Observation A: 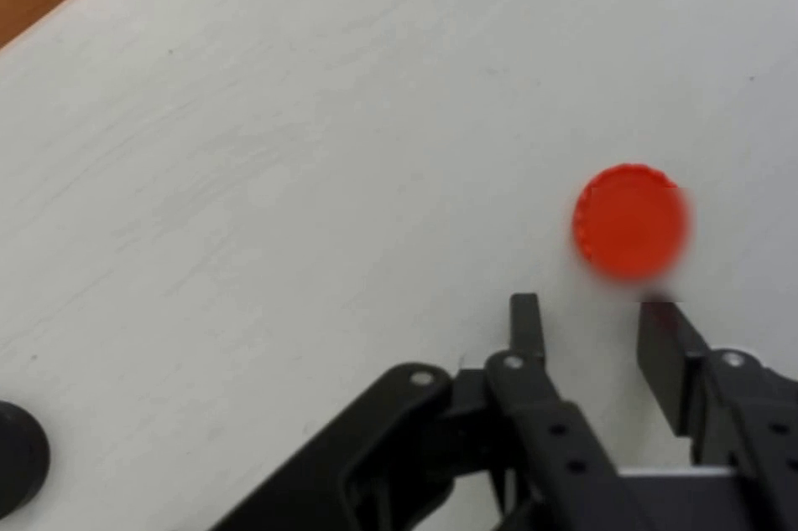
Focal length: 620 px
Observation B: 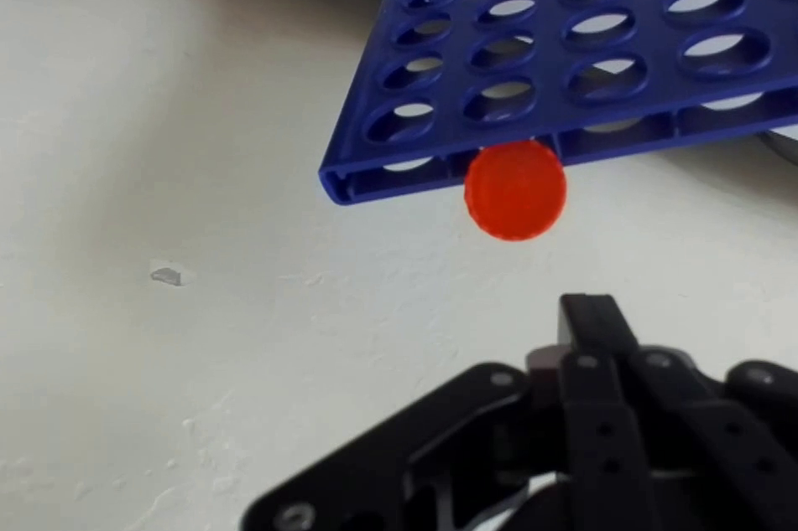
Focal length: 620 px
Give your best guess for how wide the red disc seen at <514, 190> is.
~3.1 cm
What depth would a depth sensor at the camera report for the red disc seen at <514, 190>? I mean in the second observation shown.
~18.8 cm
